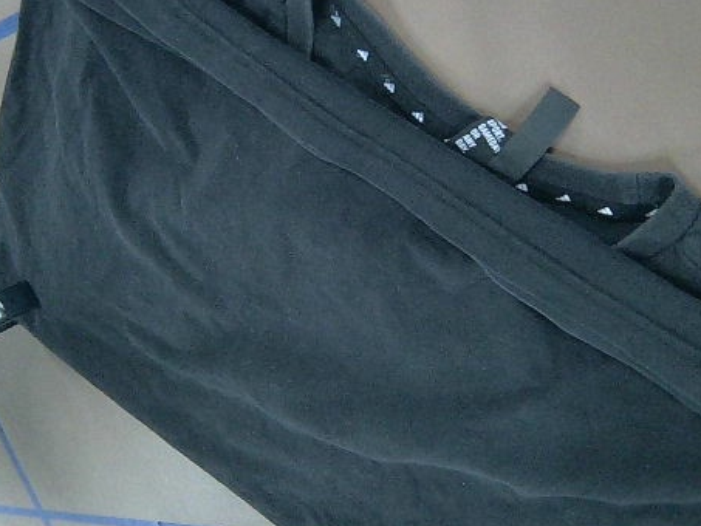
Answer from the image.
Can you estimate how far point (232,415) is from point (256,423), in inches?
0.7 inches
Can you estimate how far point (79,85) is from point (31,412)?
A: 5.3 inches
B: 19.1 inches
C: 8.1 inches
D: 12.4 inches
D
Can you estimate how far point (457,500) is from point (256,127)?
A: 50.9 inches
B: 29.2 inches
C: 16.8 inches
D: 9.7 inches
D
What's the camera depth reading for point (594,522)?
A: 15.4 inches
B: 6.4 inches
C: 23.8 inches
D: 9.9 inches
A
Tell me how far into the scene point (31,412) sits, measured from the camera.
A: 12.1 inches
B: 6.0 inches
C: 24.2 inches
C
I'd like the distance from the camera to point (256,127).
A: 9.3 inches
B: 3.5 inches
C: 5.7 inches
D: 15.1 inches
D
